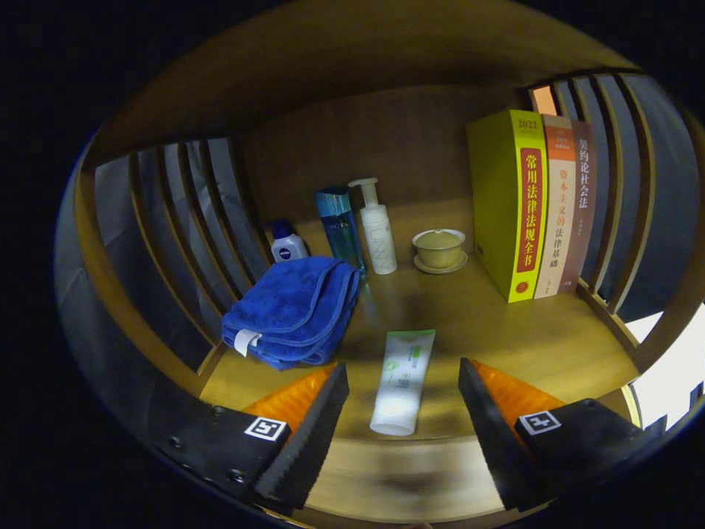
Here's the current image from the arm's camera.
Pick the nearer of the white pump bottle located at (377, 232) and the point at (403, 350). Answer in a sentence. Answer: Between the white pump bottle located at (377, 232) and the point at (403, 350), the one more in the foreground is the point at (403, 350).
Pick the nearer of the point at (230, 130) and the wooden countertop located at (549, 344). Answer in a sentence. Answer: Between the point at (230, 130) and the wooden countertop located at (549, 344), the one more in the foreground is the wooden countertop located at (549, 344).
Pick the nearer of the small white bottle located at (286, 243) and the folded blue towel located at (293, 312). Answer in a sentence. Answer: Between the small white bottle located at (286, 243) and the folded blue towel located at (293, 312), the one more in the foreground is the folded blue towel.
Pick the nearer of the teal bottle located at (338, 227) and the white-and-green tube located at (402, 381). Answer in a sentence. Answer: Between the teal bottle located at (338, 227) and the white-and-green tube located at (402, 381), the one more in the foreground is the white-and-green tube.
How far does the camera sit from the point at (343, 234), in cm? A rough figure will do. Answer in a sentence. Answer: From where the picture was taken, the point at (343, 234) is about 35 centimeters away.
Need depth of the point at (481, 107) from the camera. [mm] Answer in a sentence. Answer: From the lens, the point at (481, 107) is about 255 millimeters away.
